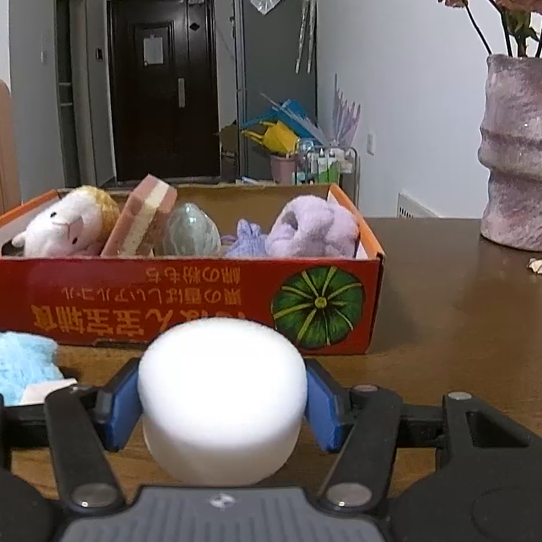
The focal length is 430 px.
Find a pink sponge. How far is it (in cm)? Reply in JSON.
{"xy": [145, 218], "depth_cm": 31.2}
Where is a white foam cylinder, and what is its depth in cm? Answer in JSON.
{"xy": [221, 399], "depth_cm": 11.4}
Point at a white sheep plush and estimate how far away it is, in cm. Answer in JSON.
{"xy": [66, 224], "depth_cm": 32.1}
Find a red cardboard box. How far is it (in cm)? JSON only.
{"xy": [159, 312], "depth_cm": 28.0}
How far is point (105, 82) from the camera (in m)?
4.249
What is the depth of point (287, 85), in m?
2.794
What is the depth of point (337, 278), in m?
0.257
